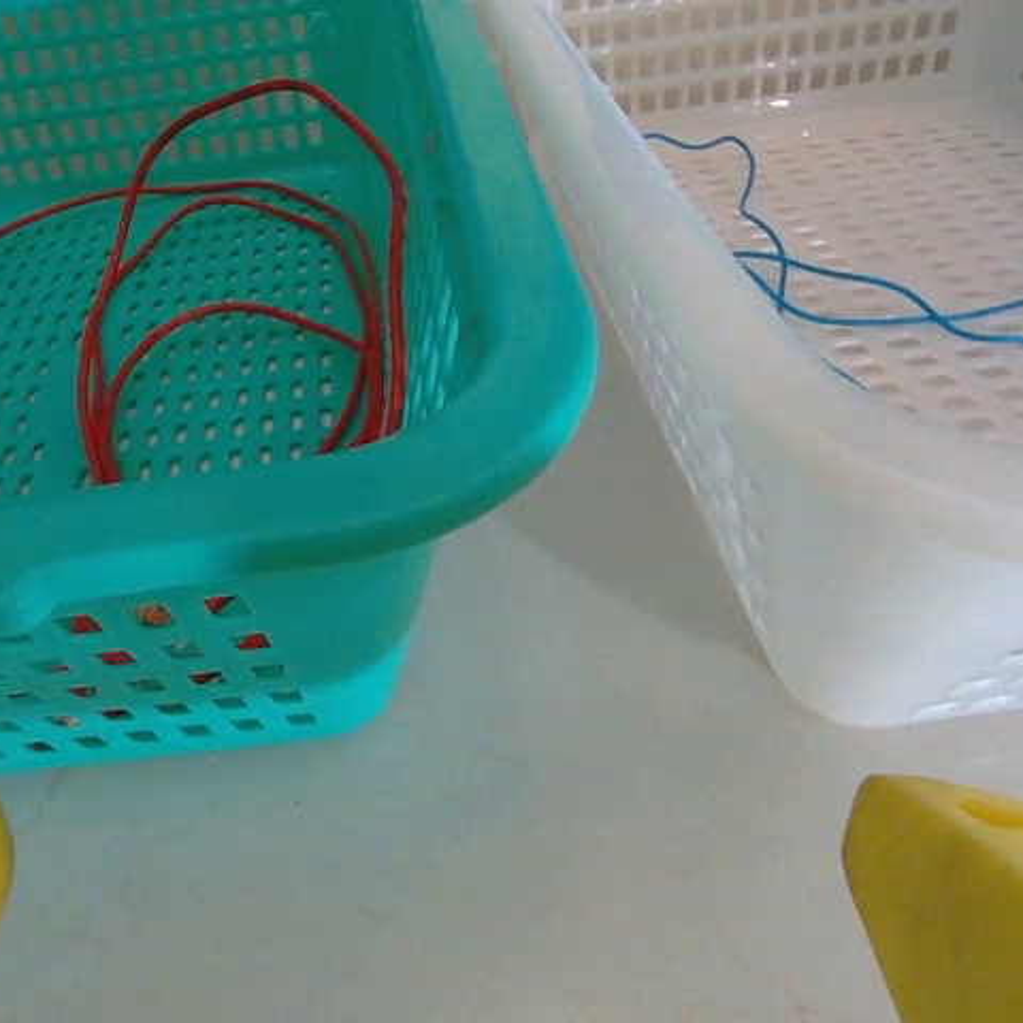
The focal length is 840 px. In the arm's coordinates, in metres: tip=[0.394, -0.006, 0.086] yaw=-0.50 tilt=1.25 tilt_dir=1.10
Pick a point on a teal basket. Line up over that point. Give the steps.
Teal basket: pixel (188, 634)
Spot straight below the gripper: (457, 1012)
Offset right in the image ≈ -0.034 m
Offset up in the image ≈ 0.031 m
Image right, in the arm's axes = (cos(yaw), sin(yaw)) = (cos(-0.50), sin(-0.50)) = (0.878, -0.479)
Image up, in the arm's axes = (-sin(yaw), cos(yaw)) = (0.479, 0.878)
Move = offset right * image right + offset up * image up = -0.034 * (0.878, -0.479) + 0.031 * (0.479, 0.878) = (-0.015, 0.044) m
Target = tip + move = (0.394, -0.006) + (-0.015, 0.044) = (0.379, 0.038) m
Distance to move = sqrt((-0.015)^2 + 0.044^2) = 0.046 m
Lined up before moving (within 0.02 m)? 0.046 >= 0.02, so no
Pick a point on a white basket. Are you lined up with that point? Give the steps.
White basket: pixel (900, 523)
Spot straight below the gripper: (457, 1012)
Offset right in the image ≈ 0.049 m
Offset up in the image ≈ 0.014 m
Image right, in the arm's axes = (cos(yaw), sin(yaw)) = (cos(-0.50), sin(-0.50)) = (0.878, -0.479)
Image up, in the arm's axes = (-sin(yaw), cos(yaw)) = (0.479, 0.878)
Move = offset right * image right + offset up * image up = 0.049 * (0.878, -0.479) + 0.014 * (0.479, 0.878) = (0.050, -0.011) m
Target = tip + move = (0.394, -0.006) + (0.050, -0.011) = (0.444, -0.017) m
Distance to move = sqrt(0.050^2 + (-0.011)^2) = 0.051 m
Lined up (within 0.02 m)? 0.051 >= 0.02, so no
